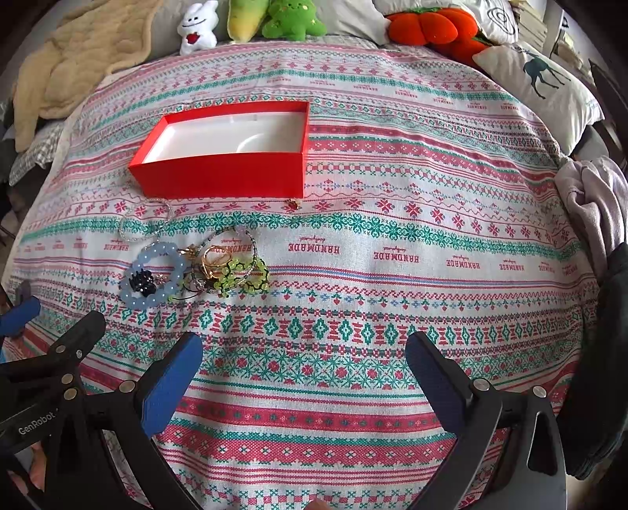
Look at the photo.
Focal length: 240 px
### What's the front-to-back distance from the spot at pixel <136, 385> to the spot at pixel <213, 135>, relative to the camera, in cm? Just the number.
16.2

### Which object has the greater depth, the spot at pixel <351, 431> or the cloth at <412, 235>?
cloth at <412, 235>

